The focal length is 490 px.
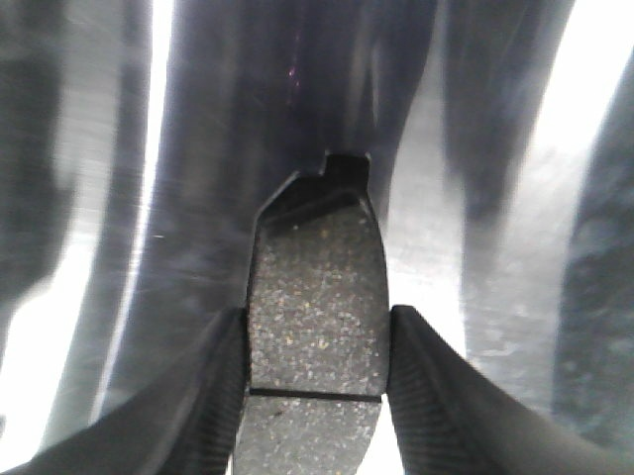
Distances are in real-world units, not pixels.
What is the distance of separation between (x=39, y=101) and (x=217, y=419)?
0.364 ft

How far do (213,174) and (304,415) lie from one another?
0.250 feet

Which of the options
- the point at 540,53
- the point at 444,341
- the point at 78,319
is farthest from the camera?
the point at 78,319

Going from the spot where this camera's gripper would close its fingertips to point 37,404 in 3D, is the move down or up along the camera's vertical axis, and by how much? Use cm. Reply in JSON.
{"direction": "down", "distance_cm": 3.4}

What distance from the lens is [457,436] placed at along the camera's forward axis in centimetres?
7.1

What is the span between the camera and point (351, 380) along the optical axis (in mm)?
112

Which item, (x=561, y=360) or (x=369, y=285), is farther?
(x=561, y=360)

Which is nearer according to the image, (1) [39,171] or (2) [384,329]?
(2) [384,329]

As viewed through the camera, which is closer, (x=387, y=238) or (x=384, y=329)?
(x=384, y=329)

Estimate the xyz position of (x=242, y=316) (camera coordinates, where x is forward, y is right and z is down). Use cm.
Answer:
(11.1, -1.7, 2.2)

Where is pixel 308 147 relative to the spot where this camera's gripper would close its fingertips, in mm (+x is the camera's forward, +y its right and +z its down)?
(27, -2, -52)

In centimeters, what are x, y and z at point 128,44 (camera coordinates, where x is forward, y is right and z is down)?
(13.9, -5.3, -5.0)

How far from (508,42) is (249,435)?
0.13 meters

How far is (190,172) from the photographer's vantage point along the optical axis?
0.496 ft

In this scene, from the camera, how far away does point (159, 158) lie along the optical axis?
0.15 meters

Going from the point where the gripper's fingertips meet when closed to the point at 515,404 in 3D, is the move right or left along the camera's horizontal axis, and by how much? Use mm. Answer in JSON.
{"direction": "right", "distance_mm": 32}

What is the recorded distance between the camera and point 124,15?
13.8 cm

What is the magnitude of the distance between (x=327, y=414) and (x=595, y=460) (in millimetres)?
63

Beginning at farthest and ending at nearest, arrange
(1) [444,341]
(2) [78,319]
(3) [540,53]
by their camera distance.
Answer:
(2) [78,319]
(3) [540,53]
(1) [444,341]

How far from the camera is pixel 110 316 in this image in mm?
164

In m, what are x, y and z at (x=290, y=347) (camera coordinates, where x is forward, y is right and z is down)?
(0.110, -0.005, 0.029)

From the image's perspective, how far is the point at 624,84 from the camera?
142 millimetres

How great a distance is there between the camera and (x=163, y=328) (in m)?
0.17

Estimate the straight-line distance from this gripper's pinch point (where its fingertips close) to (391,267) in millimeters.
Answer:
47

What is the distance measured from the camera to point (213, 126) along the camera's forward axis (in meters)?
0.15
